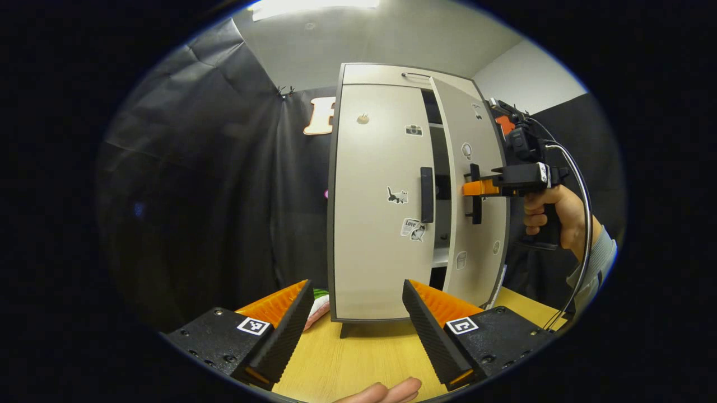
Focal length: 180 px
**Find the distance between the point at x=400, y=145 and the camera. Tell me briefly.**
About 42.7 cm.

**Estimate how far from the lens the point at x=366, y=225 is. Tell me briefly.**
Maybe 42.1 cm.

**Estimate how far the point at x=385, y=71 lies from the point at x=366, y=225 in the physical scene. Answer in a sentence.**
The distance is about 57.7 cm.

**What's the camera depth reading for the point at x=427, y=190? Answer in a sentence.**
I'd estimate 38.6 cm.

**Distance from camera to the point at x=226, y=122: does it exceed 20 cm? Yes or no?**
yes

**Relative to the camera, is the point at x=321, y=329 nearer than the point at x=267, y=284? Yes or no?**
yes

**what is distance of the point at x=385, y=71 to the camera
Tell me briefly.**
About 44.9 cm from the camera.

